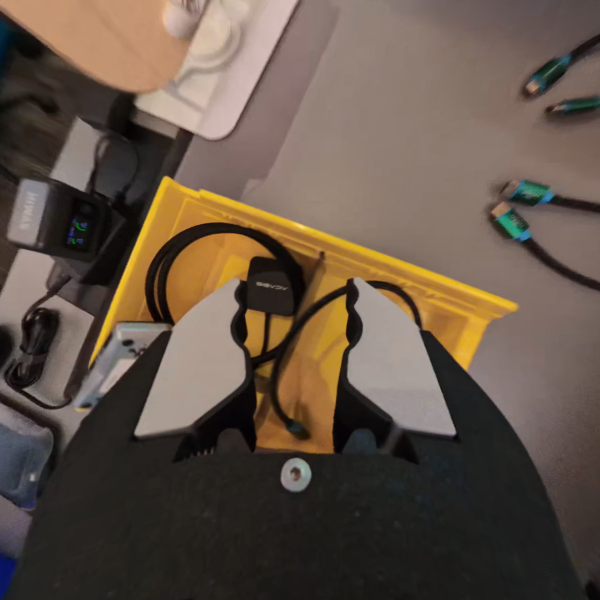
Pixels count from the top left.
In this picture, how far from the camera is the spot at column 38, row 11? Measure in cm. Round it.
Maybe 15 cm.
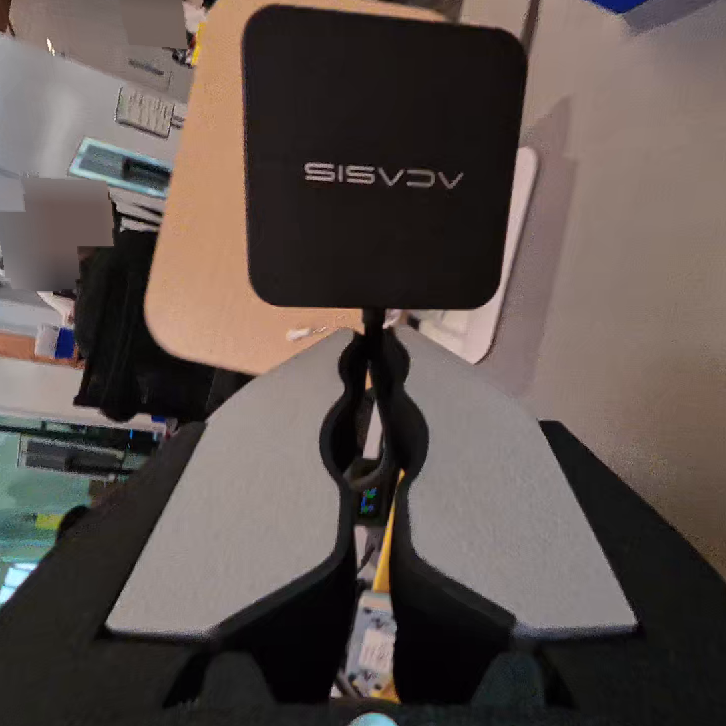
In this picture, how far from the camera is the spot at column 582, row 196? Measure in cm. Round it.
Maybe 47 cm.
